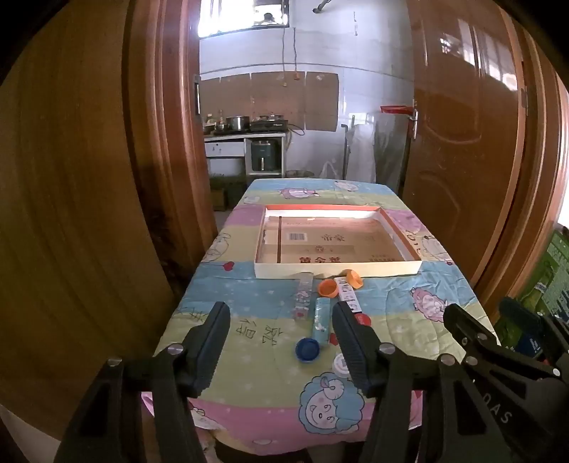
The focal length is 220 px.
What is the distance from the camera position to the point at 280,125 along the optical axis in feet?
5.211

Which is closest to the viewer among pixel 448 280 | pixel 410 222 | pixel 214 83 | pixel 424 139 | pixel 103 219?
pixel 103 219

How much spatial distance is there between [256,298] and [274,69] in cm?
233.3

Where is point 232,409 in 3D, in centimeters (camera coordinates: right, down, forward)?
(-5.3, 17.2, 18.4)

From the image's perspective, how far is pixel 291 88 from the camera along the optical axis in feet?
5.853

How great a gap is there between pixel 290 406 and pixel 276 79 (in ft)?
8.032

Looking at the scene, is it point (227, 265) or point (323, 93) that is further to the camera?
point (323, 93)

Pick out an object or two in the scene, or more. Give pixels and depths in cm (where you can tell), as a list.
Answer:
- blue cap [308,349]: 24.0 cm
- shallow cardboard tray [338,270]: 34.6 cm
- kitchen counter [245,136]: 162.9 cm
- light blue tube [322,321]: 27.6 cm
- clear tube [304,296]

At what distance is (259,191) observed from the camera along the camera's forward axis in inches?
27.61

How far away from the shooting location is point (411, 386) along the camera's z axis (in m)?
0.050

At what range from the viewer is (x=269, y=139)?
1.770 metres

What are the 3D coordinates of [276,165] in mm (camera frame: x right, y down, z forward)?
(-48, -757, 1875)

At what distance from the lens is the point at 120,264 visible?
0.207 m

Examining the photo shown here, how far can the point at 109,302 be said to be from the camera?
0.186 metres

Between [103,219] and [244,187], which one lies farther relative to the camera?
[244,187]

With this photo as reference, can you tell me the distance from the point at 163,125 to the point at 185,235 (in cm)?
19.5

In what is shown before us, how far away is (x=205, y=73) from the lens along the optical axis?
5.553 ft

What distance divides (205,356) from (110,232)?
205 millimetres
